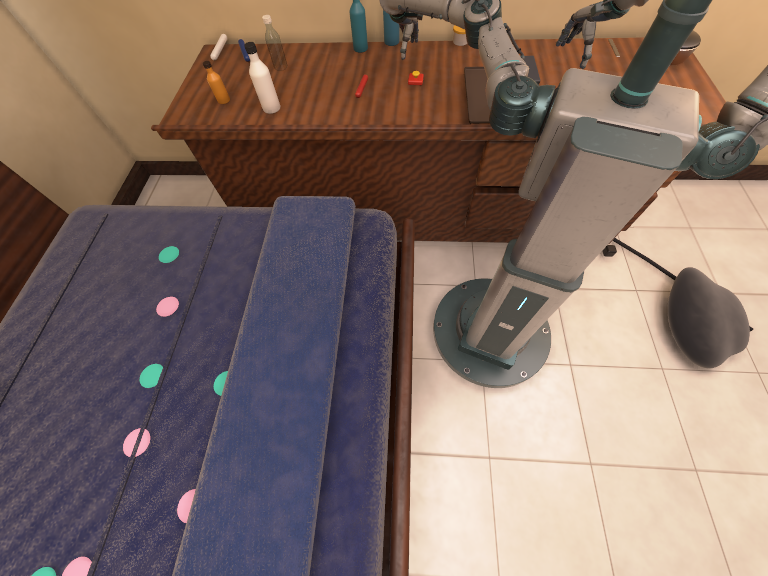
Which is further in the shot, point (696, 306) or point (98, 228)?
point (696, 306)

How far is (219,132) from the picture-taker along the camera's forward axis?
4.101ft

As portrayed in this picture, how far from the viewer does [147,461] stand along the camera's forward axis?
35.03 inches

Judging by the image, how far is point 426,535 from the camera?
4.196 feet

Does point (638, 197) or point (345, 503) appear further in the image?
point (345, 503)

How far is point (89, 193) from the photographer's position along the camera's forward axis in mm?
1893

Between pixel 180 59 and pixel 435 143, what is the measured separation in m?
1.329

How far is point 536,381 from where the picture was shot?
1.529 m

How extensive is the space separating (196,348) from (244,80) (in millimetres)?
1079

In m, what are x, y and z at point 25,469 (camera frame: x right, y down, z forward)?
(-0.936, 0.474, 0.893)

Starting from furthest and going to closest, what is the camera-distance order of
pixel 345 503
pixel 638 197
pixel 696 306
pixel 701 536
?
1. pixel 696 306
2. pixel 701 536
3. pixel 345 503
4. pixel 638 197

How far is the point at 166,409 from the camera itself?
95.1cm

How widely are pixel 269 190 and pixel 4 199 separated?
0.932 m

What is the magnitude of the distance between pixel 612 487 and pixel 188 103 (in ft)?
7.270

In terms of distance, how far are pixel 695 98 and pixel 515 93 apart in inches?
13.09

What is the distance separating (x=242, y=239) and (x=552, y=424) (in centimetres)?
144.5

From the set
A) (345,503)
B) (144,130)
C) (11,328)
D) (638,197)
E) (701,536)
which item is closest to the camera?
(638,197)

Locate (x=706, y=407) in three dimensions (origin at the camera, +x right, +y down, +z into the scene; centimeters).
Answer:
(136.6, 50.6, 144.9)

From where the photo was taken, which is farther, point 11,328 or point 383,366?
point 11,328

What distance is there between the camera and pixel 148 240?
123.9 cm

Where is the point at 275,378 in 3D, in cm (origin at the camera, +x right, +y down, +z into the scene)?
(-29.1, 24.3, 91.9)

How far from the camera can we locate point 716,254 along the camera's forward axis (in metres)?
1.801

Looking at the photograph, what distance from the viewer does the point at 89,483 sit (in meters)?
0.871
